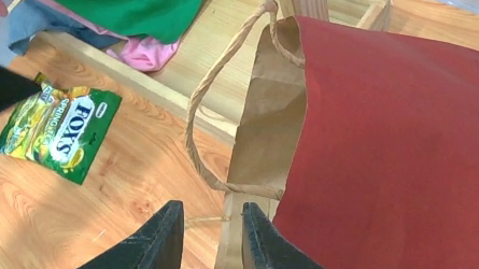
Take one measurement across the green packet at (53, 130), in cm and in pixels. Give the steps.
Actual span ≈ 12.0 cm
Opposite edges: (38, 163), (74, 87)
Apparent span = √((74 − 38)² + (163 − 87)²) = 84 px
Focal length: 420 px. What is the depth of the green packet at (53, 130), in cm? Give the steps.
Depth = focal length × actual span / apparent span = 420 × 12.0 / 84 = 60.0 cm
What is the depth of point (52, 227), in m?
0.556
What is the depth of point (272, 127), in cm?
39.3
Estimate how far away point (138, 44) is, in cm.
61.1
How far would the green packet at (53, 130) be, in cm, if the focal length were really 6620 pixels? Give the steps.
Depth = focal length × actual span / apparent span = 6620 × 12.0 / 84 = 945.7 cm
